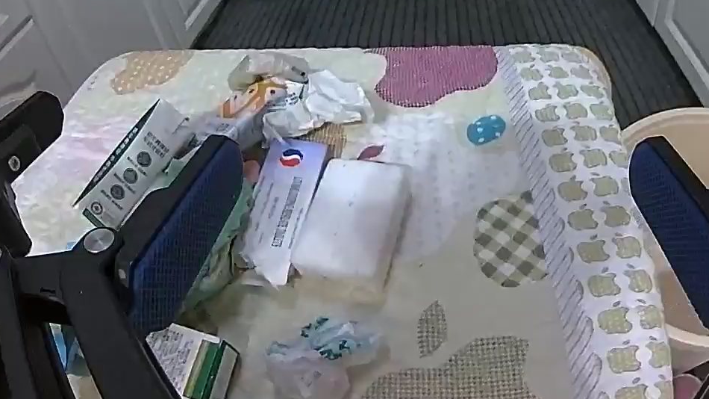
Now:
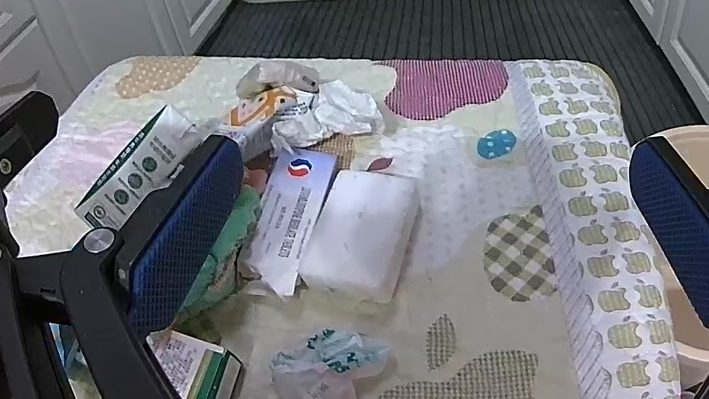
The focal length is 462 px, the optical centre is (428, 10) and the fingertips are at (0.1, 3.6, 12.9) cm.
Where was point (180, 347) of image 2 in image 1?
[178, 338]
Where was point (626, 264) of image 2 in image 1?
[616, 249]
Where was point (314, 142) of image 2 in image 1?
[305, 132]
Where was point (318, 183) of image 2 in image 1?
[309, 172]
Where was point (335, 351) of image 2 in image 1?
[327, 338]
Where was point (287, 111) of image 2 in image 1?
[278, 102]
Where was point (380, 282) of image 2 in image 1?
[372, 271]
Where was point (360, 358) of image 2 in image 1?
[352, 345]
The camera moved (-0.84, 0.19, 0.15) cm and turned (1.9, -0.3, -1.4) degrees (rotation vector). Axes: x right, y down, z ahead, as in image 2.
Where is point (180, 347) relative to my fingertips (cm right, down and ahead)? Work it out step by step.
Same point in image 1: (178, 338)
Lens distortion: too large to triangulate
Estimated depth ≈ 18.2 cm
Right of the camera ≈ -14.1 cm
Down from the camera ≈ 19.2 cm
From the fingertips = (right, down, depth) - fingertips = (-14.1, 19.2, 18.2) - (0.1, 3.6, 12.9) = (-14.2, 15.6, 5.3) cm
Between the fingers? no
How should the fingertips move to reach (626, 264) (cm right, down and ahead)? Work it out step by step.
Same point in image 1: (616, 249)
Lens distortion: too large to triangulate
Estimated depth ≈ 24.5 cm
Right of the camera ≈ 12.8 cm
Down from the camera ≈ 16.4 cm
From the fingertips = (right, down, depth) - fingertips = (12.8, 16.4, 24.5) - (0.1, 3.6, 12.9) = (12.7, 12.8, 11.6) cm
Between the fingers? no
